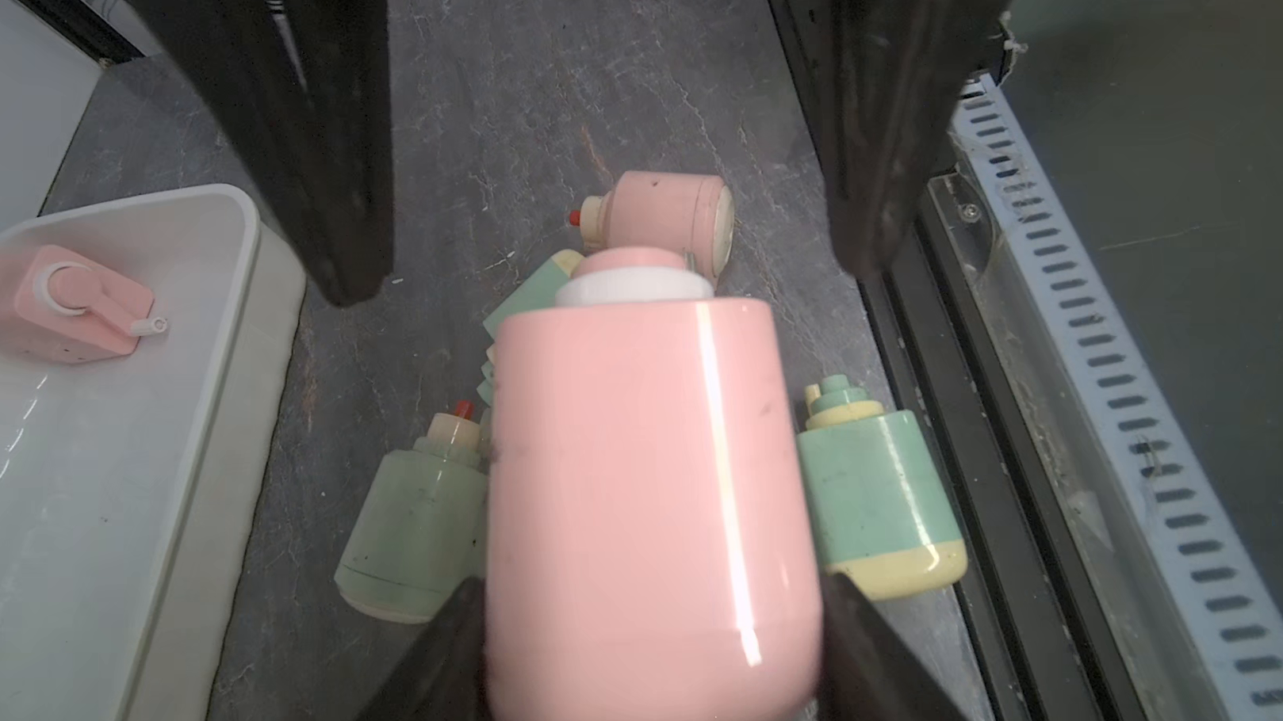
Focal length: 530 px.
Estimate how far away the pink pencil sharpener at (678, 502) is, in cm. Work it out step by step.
Real size: about 5.2 cm
Edge pixels: (488, 502), (806, 502)
Size in pixels = 806 - 488 = 318 px
Distance = focal length * real size / size in pixels = 530 * 5.2 / 318 = 8.7 cm
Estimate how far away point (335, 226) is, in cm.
8.8
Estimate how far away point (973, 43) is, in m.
0.072
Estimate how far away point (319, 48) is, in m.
0.099
